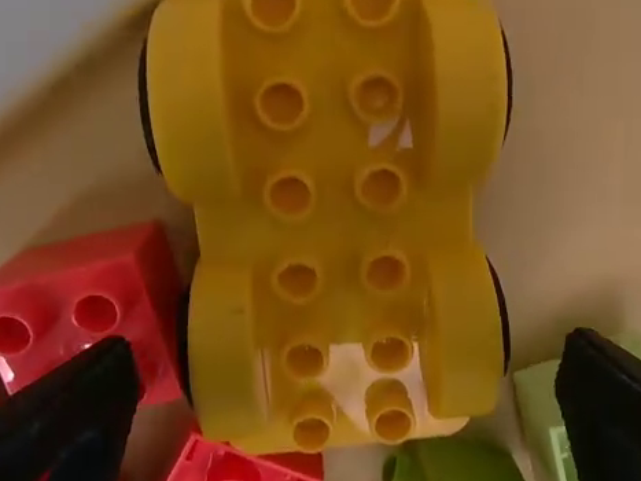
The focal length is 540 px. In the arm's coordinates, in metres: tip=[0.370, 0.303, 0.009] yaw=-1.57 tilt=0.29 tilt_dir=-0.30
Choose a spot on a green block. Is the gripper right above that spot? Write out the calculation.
Green block: pixel (442, 463)
Where the gripper would land: (346, 343)
Gap right in the picture ≈ 0.023 m
Gap up in the picture ≈ -0.040 m
Picture right, in the arm's axes = (cos(yaw), sin(yaw)) = (cos(-1.57), sin(-1.57)) = (0.001, -1.000)
Picture up, in the arm's axes = (-sin(yaw), cos(yaw)) = (1.000, 0.001)
Move = gap right × picture right + gap up × picture up = 0.023 × (0.001, -1.000) + (-0.040) × (1.000, 0.001) = (-0.040, -0.023) m
Target = tip + move = (0.370, 0.303) + (-0.040, -0.023) = (0.330, 0.280) m
Length of the move = √((-0.040)² + (-0.023)²) = 0.046 m
Lined up (within 0.02 m)? 0.046 ≥ 0.02, so no
